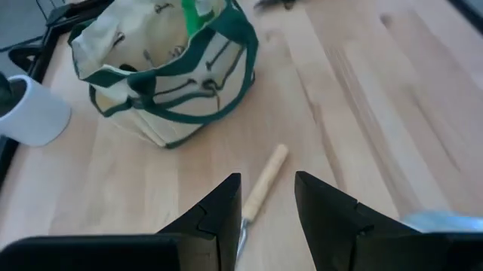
With the gripper at the image centre, which of its sides is more likely to bump the white pot seen at [34, 123], left or right?
left
If the white pot seen at [34, 123] were pushed sideways toward the image's nearest edge, would it go right or left?
left
